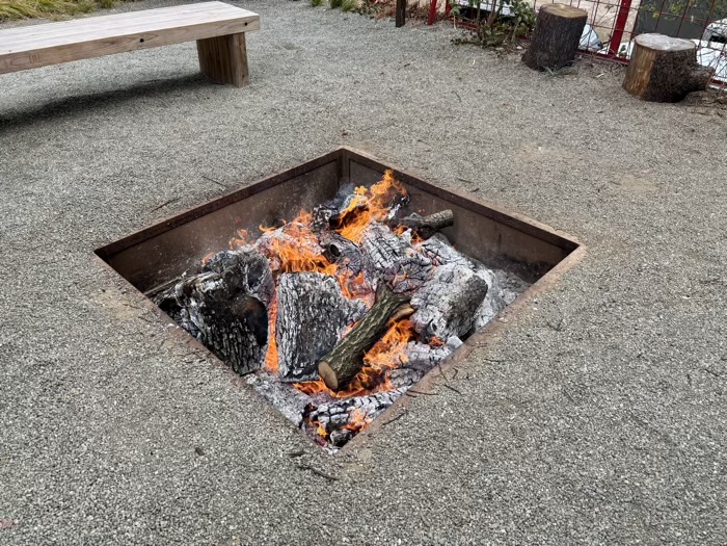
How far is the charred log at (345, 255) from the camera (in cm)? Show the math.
Endpoints: (318, 239), (366, 266)
Physical size ≈ 30.9 cm
Apparent size = √((366 - 318)² + (266 - 239)²) = 55 px
Focal length ≈ 560 px
Distance = focal length · physical size / apparent size = 560 · 30.9 / 55 = 314.6 cm
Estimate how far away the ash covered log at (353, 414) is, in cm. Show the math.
Endpoints: (305, 405), (405, 391)
Physical size ≈ 39.5 cm
Apparent size = √((405 - 305)² + (405 - 391)²) = 101 px
Distance = focal length · physical size / apparent size = 560 · 39.5 / 101 = 219.0 cm
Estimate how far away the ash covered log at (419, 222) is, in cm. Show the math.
Endpoints: (391, 225), (454, 218)
Physical size ≈ 36.9 cm
Apparent size = √((454 - 391)² + (225 - 218)²) = 63 px
Distance = focal length · physical size / apparent size = 560 · 36.9 / 63 = 328.0 cm
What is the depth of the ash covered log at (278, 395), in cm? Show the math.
Endpoints: (245, 376), (301, 423)
Physical size ≈ 31.1 cm
Apparent size = √((301 - 245)² + (423 - 376)²) = 73 px
Distance = focal length · physical size / apparent size = 560 · 31.1 / 73 = 238.6 cm
